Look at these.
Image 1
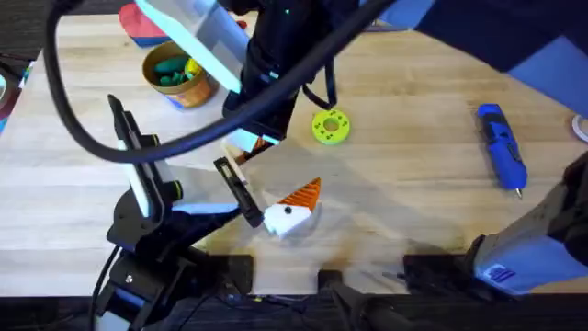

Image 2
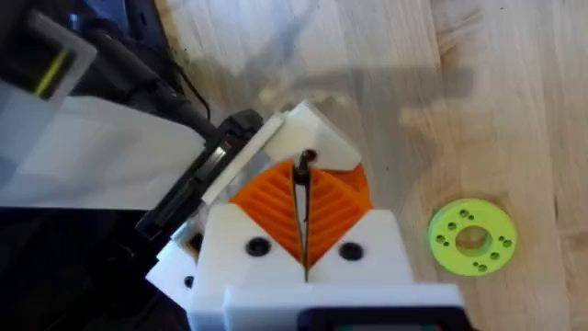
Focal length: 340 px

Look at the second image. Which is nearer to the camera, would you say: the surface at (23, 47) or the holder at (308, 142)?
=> The surface at (23, 47).
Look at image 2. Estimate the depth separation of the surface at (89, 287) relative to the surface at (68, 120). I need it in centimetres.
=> About 135.6 cm.
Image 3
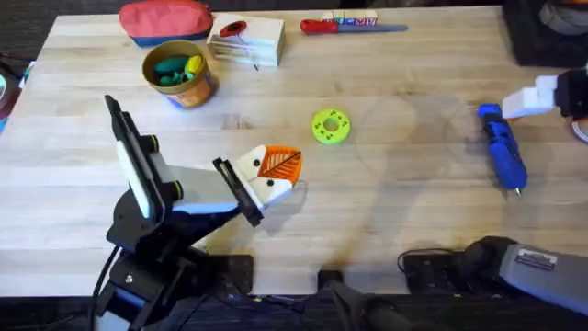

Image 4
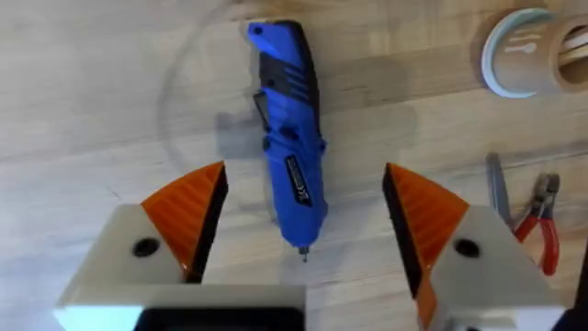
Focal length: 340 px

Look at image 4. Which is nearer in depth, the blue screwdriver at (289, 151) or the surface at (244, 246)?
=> The blue screwdriver at (289, 151).
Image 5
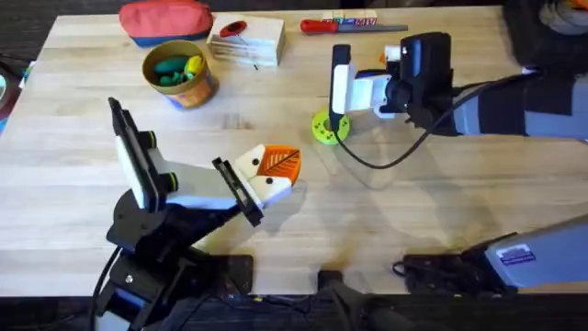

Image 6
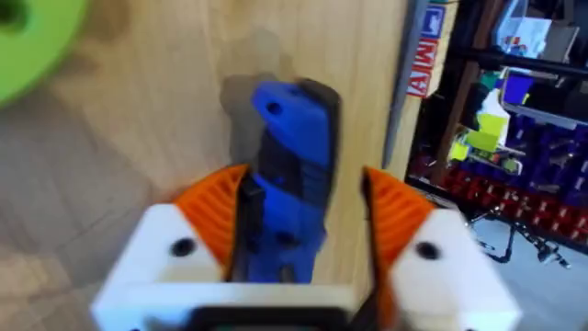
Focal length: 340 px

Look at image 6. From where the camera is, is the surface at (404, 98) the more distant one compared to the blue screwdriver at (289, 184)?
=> Yes.
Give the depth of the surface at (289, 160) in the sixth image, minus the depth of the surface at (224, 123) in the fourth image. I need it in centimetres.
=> -11.9 cm.
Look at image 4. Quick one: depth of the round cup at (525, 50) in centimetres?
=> About 27.8 cm.
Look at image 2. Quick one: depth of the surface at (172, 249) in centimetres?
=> About 23.8 cm.
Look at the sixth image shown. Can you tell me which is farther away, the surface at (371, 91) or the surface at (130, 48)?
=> The surface at (371, 91).
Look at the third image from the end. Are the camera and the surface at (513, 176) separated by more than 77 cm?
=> No.
